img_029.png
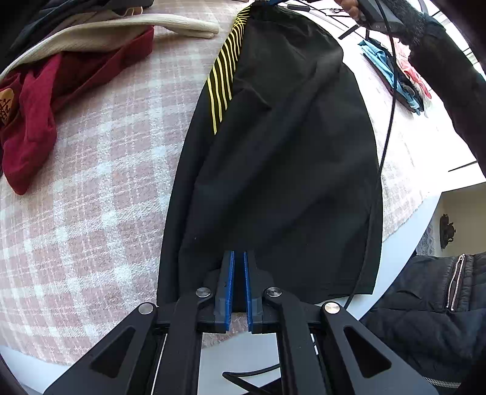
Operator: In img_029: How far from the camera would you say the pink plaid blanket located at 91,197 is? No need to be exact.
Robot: Around 105 mm.
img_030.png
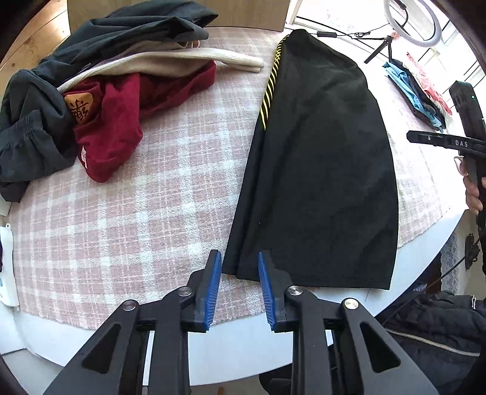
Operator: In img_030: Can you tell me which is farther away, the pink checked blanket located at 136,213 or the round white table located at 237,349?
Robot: That's the pink checked blanket.
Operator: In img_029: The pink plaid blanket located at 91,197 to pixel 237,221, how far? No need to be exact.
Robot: approx 111 mm
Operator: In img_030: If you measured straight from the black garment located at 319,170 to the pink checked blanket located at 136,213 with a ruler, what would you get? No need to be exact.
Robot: I'd say 235 mm.
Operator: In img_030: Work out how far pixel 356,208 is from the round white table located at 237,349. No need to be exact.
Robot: It comes to 228 mm.
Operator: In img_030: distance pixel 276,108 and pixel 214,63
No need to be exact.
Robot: Close to 135 mm.
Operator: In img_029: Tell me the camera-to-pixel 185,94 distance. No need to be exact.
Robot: Approximately 139 mm.
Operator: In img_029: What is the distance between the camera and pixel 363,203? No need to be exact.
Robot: That's 173 mm.
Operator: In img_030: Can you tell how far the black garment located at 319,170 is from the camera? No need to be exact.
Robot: About 221 mm from the camera.
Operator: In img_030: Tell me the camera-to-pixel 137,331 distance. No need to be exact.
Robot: Maybe 57 mm.
